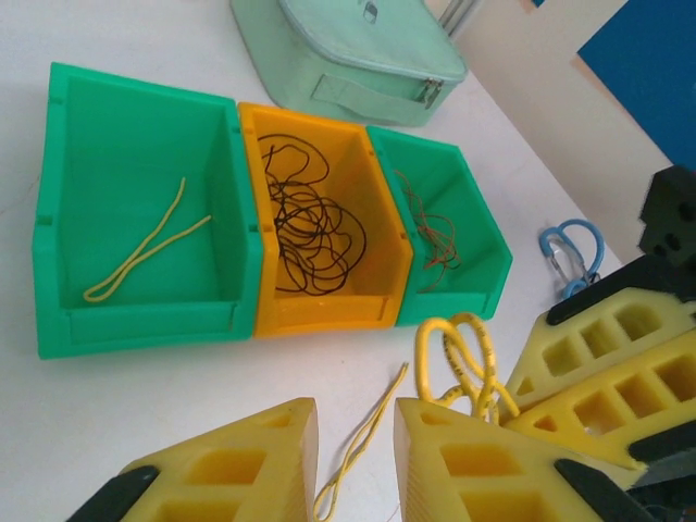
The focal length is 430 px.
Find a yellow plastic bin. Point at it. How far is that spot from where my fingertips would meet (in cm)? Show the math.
Where the fingertips would meet: at (355, 419), depth ≈ 9.4 cm
Yellow plastic bin: at (337, 247), depth ≈ 39.8 cm
Forward = object depth − fingertip depth = 39.8 − 9.4 = 30.4 cm
Right of the fingertips ≈ -1.2 cm
Down from the fingertips ≈ -4.7 cm
Distance = √(forward² + right² + down²) = √(30.4² + (-1.2)² + (-4.7)²) = 30.8 cm
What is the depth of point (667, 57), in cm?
63.1
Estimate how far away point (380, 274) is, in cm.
35.6
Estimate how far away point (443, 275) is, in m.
0.449
